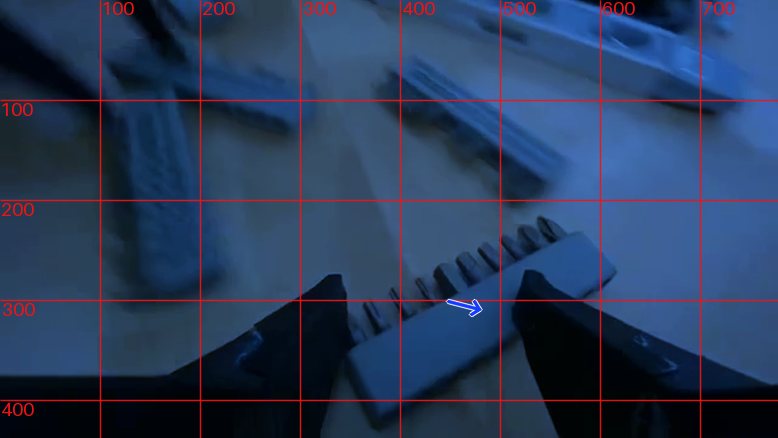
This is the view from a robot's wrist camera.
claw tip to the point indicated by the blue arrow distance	0.6 inches
